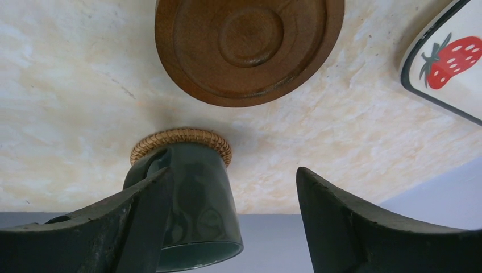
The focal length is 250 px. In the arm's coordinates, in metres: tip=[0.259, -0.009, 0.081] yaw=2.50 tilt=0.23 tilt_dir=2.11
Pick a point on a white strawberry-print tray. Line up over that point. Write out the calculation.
White strawberry-print tray: pixel (440, 65)
Where the gripper would land: (219, 104)
Gap right in the picture ≈ 0.188 m
Gap up in the picture ≈ 0.004 m
Picture right, in the arm's axes = (cos(yaw), sin(yaw)) = (cos(2.50), sin(2.50)) = (-0.801, 0.598)
Picture up, in the arm's axes = (-sin(yaw), cos(yaw)) = (-0.598, -0.801)
Move = gap right · picture right + gap up · picture up = 0.188 · (-0.801, 0.598) + 0.004 · (-0.598, -0.801) = (-0.153, 0.109) m
Target = tip + move = (0.259, -0.009) + (-0.153, 0.109) = (0.106, 0.100) m
Distance to move = √((-0.153)² + 0.109²) = 0.188 m
Lined up already (within 0.02 m)? 0.188 ≥ 0.02, so no
